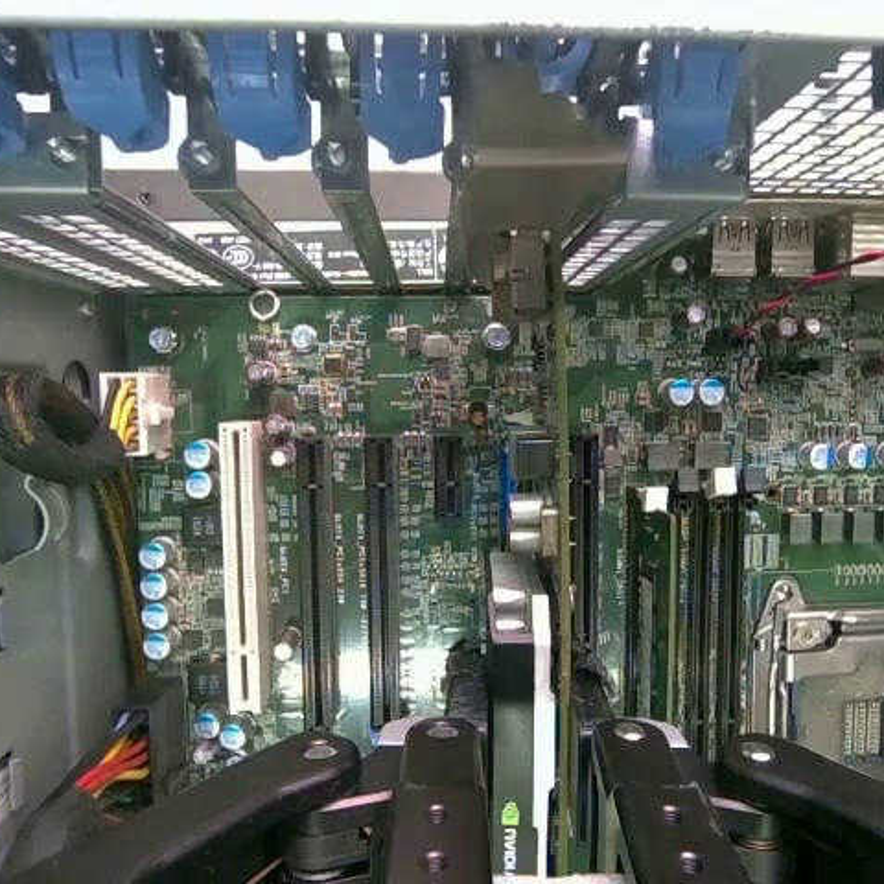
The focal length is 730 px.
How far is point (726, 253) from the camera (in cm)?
20.9
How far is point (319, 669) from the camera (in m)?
0.23
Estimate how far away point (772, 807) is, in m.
0.09
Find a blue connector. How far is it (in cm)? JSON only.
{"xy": [109, 74], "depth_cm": 9.5}
